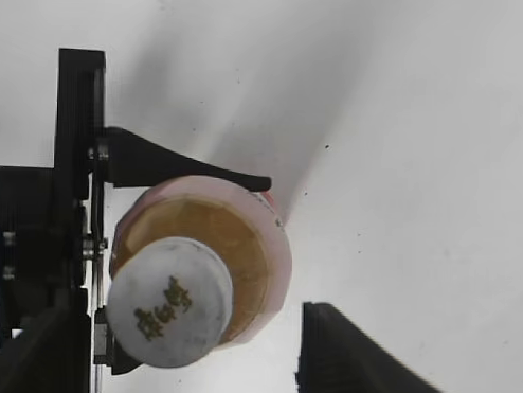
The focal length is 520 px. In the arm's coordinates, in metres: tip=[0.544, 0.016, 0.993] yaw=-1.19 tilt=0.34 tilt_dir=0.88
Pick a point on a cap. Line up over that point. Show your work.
Cap: at (168, 302)
Going straight down, the gripper lands at: (186, 344)
Gap right in the picture ≈ 0.000 m
Gap up in the picture ≈ 0.015 m
Picture right, in the arm's axes = (cos(yaw), sin(yaw)) = (cos(-1.19), sin(-1.19)) = (0.372, -0.928)
Picture up, in the arm's axes = (-sin(yaw), cos(yaw)) = (0.928, 0.372)
Move = gap right × picture right + gap up × picture up = 0.000 × (0.372, -0.928) + 0.015 × (0.928, 0.372) = (0.014, 0.006) m
Goal = tip + move = (0.544, 0.016) + (0.014, 0.006) = (0.558, 0.022) m
Length of the move = √(0.014² + 0.006²) = 0.015 m
Lined up already (within 0.02 m)? 0.015 < 0.02, so yes
